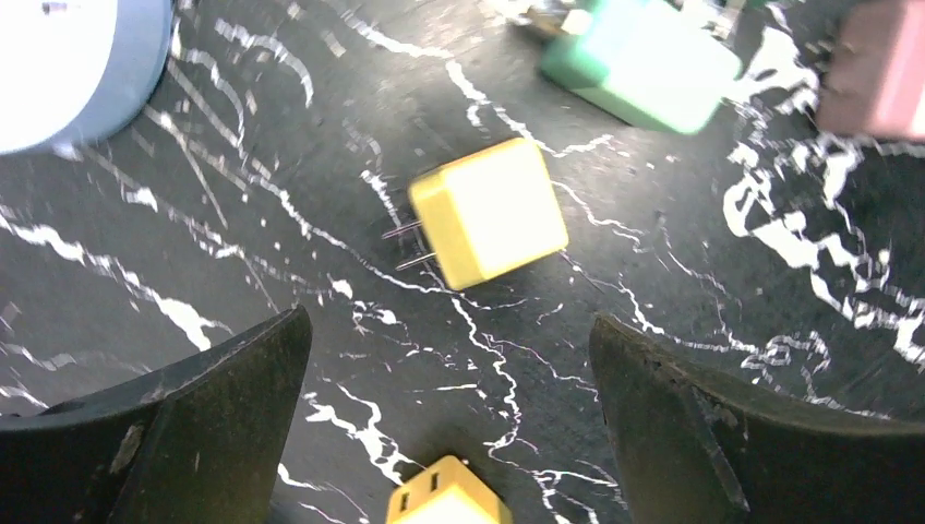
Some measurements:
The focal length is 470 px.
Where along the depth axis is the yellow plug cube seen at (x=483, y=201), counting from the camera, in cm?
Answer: around 15.6 cm
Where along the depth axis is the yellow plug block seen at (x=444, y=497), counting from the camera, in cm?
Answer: around 19.9 cm
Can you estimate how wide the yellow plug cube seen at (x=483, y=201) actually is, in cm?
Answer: around 4.5 cm
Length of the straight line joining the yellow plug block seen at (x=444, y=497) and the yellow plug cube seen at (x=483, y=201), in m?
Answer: around 0.127 m
